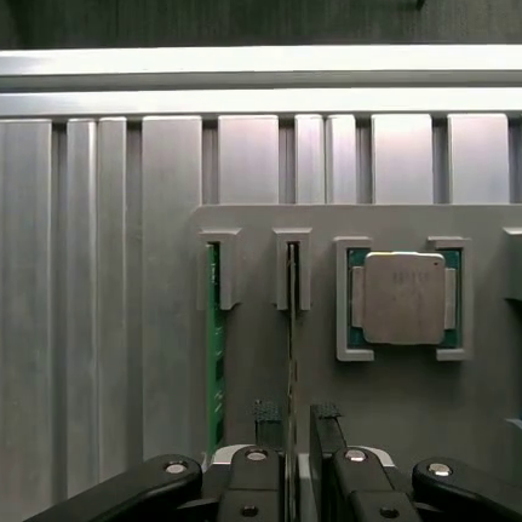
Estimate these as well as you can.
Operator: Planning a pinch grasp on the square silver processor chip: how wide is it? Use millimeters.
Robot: About 39 mm.
